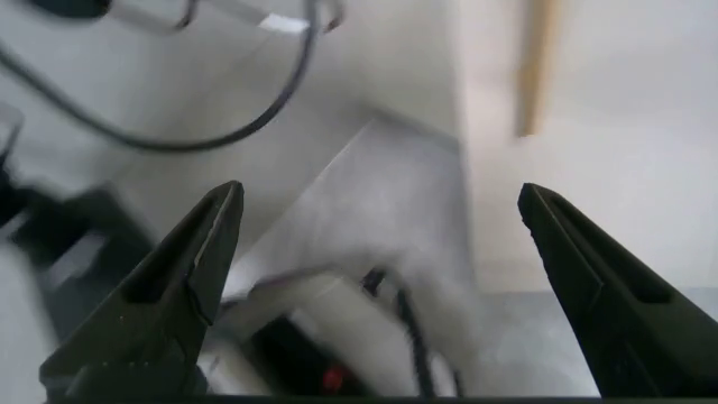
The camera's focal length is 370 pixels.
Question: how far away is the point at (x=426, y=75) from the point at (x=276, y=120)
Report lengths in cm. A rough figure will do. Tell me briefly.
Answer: 34 cm

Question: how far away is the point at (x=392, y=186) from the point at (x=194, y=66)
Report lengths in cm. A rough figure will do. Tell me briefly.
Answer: 50 cm

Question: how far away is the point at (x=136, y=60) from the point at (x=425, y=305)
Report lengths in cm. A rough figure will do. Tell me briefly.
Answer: 68 cm

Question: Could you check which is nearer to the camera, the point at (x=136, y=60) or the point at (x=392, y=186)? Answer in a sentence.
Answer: The point at (x=136, y=60) sits closer.

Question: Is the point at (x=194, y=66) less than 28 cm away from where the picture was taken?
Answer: no

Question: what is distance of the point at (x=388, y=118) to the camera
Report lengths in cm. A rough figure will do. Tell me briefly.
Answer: 99 cm from the camera.

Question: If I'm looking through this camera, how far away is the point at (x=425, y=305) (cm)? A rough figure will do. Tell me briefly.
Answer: Approximately 74 cm.

